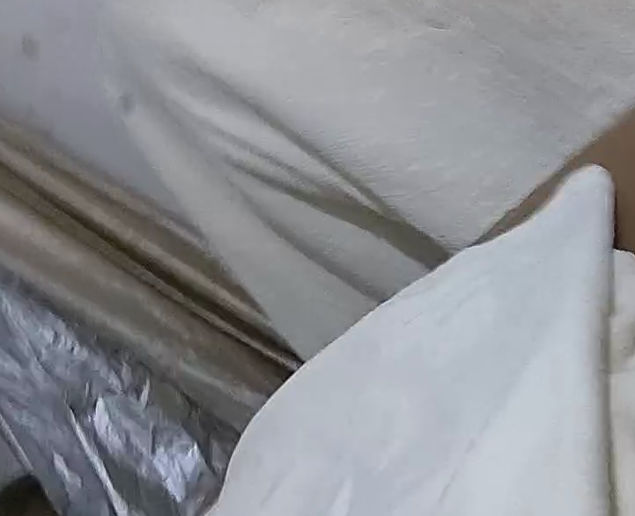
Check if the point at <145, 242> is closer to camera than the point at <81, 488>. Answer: No.
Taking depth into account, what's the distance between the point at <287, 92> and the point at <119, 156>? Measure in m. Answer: 0.81
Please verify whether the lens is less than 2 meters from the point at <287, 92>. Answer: Yes.
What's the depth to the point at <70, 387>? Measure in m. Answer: 1.22
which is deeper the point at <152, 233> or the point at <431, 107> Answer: point at <152, 233>
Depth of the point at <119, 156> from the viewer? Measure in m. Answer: 1.42
